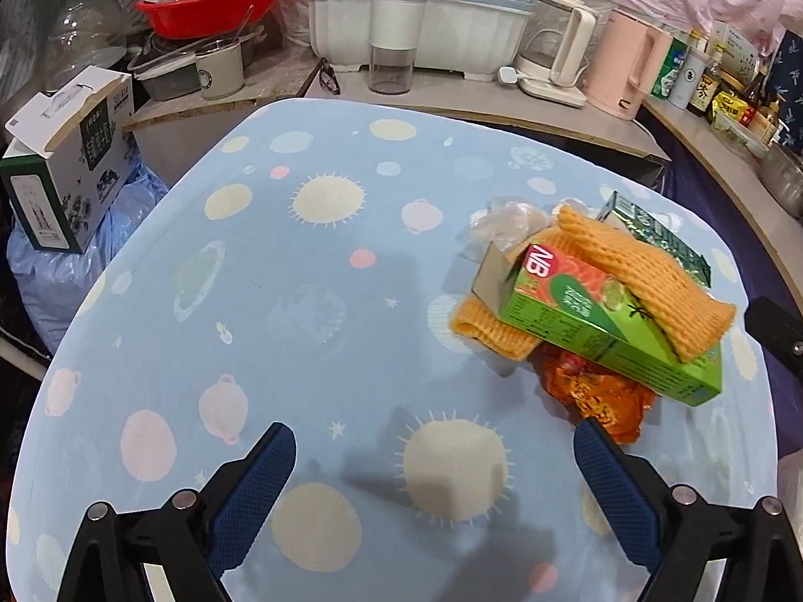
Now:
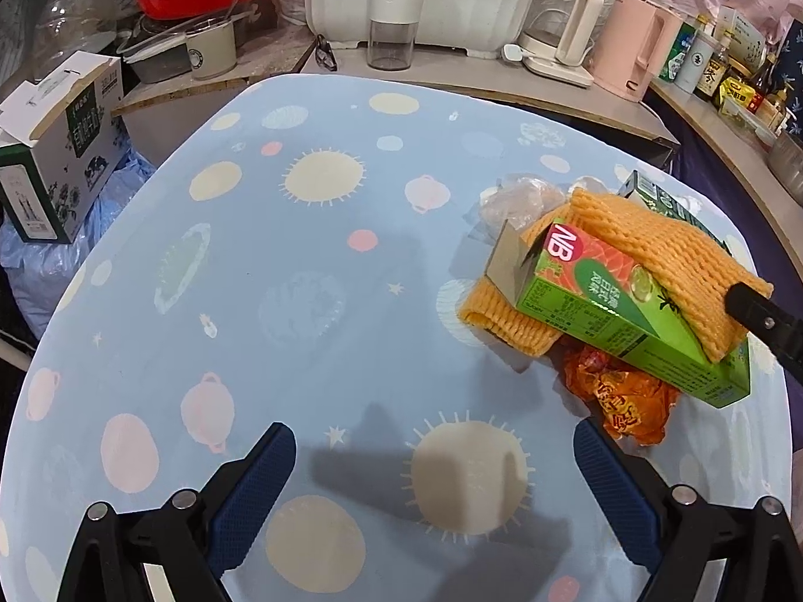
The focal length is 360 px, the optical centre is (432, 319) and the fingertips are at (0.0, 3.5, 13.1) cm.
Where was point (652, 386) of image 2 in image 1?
[627, 388]
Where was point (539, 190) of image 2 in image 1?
[525, 213]
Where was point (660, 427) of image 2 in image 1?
[635, 427]
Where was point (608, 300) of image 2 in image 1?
[580, 310]
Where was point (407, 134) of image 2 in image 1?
[405, 159]
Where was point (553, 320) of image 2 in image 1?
[533, 329]
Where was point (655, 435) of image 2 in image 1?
[630, 434]
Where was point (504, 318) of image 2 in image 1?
[489, 327]
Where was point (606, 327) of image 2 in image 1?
[579, 334]
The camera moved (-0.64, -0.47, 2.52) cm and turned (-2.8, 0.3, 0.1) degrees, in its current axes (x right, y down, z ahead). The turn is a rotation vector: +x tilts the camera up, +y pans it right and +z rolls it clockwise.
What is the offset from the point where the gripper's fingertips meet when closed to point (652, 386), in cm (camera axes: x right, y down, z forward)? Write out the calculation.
Match in image 1: (627, 388)
Lens distortion: too large to triangulate
Depth ≈ 17.3 cm
Right of the camera ≈ 12.5 cm
Down from the camera ≈ 3.8 cm
From the fingertips = (right, down, depth) - fingertips = (12.5, 3.8, 17.3) - (0.0, 3.5, 13.1) = (12.5, 0.3, 4.2) cm
If I closed now, would that point be between the fingertips? no
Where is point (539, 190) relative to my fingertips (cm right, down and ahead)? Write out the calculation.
Match in image 1: (525, 213)
Lens distortion: too large to triangulate
Depth ≈ 23.9 cm
Right of the camera ≈ 7.8 cm
Down from the camera ≈ -9.3 cm
From the fingertips = (right, down, depth) - fingertips = (7.8, -9.3, 23.9) - (0.0, 3.5, 13.1) = (7.8, -12.8, 10.8) cm
If I closed now, would that point be between the fingertips? no
